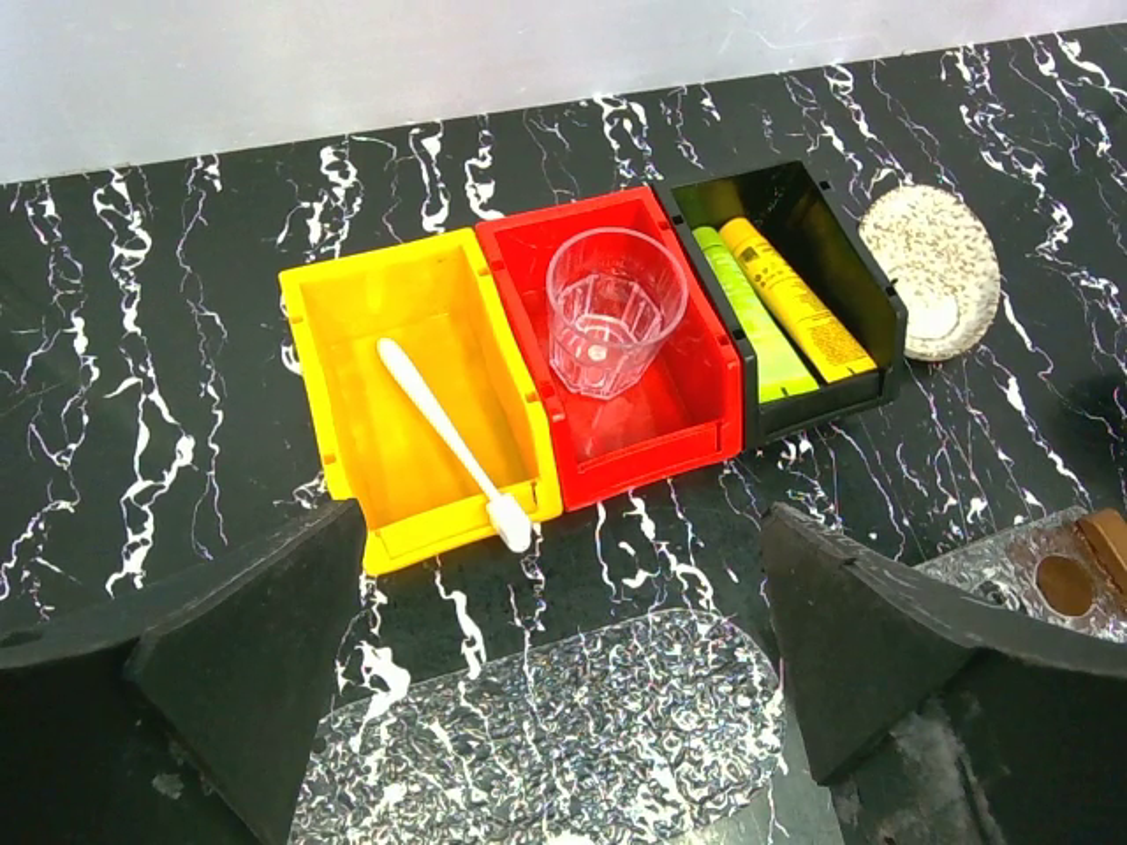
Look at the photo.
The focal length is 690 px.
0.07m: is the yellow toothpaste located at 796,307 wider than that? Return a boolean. False
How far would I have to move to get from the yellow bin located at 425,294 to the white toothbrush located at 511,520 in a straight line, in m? ~0.173m
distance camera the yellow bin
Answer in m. ~0.457m
